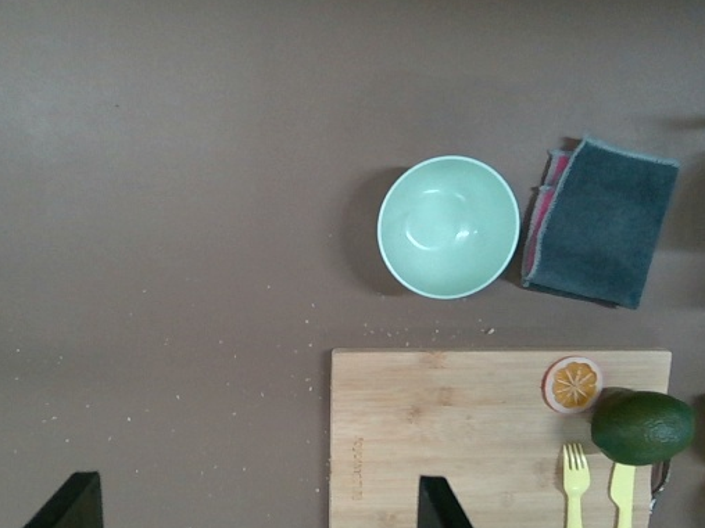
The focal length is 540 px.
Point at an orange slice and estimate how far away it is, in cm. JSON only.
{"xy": [572, 381], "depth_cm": 51.2}
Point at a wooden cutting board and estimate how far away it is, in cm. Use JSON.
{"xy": [465, 416], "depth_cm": 52.1}
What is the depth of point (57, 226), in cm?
49.8
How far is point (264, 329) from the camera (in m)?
0.517
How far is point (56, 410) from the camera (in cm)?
53.2
